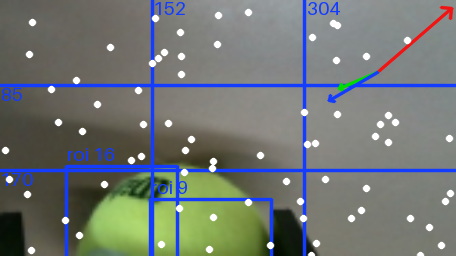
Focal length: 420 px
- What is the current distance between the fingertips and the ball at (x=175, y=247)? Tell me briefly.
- Distance from the fingertips to the ball at (x=175, y=247): 41 millimetres.
